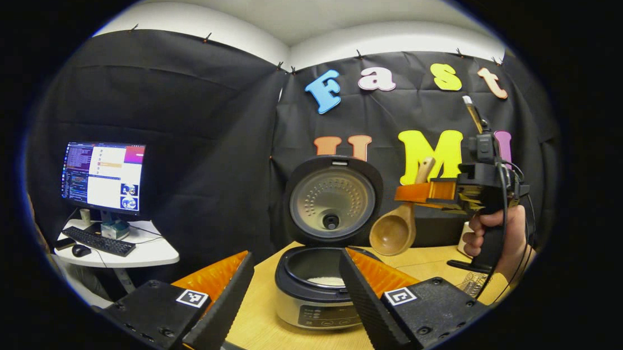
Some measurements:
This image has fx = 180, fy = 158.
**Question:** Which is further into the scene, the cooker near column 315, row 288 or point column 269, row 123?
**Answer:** point column 269, row 123

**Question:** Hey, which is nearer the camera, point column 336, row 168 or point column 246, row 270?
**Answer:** point column 246, row 270

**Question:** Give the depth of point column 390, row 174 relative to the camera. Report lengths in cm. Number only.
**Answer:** 76.9

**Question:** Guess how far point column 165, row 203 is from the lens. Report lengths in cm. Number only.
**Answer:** 61.3

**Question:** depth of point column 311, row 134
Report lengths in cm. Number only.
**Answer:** 101.4

